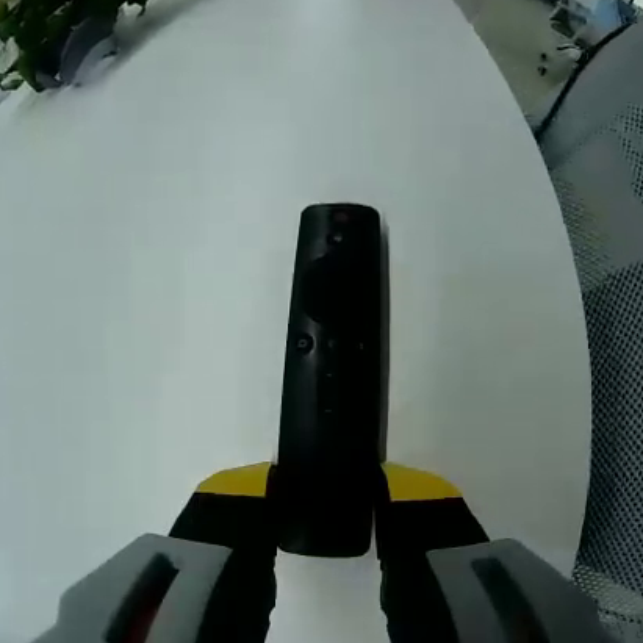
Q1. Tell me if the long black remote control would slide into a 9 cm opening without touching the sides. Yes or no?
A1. Yes

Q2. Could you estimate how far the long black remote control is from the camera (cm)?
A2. 10 cm

